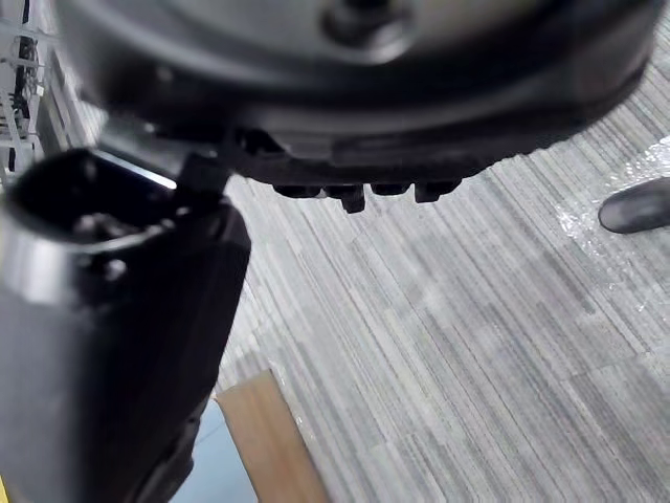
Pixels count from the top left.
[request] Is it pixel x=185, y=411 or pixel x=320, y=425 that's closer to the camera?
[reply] pixel x=185, y=411
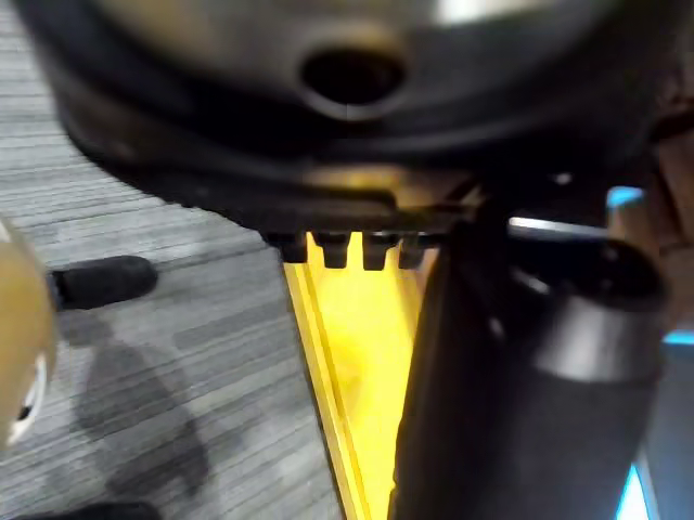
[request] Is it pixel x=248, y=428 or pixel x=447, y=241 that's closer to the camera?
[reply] pixel x=447, y=241
